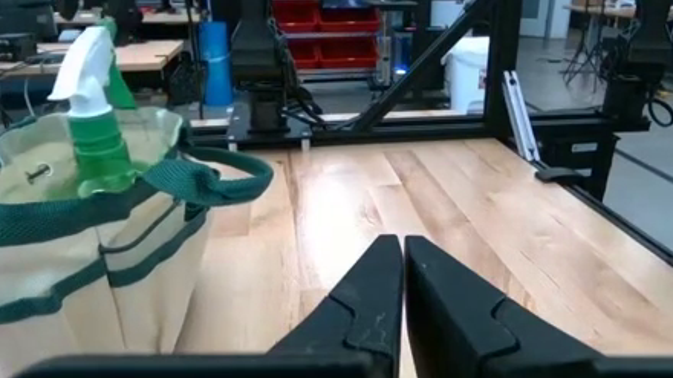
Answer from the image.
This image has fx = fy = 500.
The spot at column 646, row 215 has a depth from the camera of 2.342m.
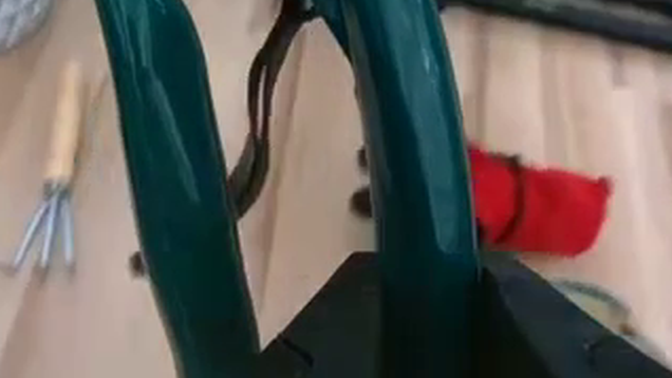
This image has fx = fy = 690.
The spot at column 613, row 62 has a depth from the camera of 0.614m.
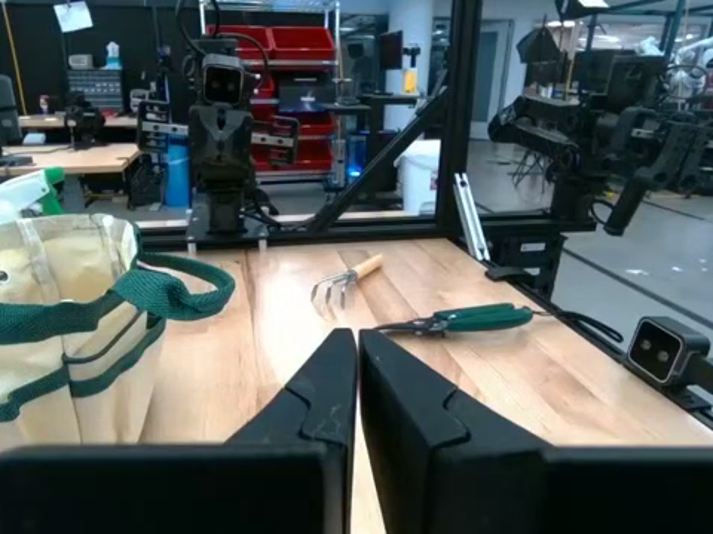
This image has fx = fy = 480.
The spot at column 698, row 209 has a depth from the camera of 3.993m.
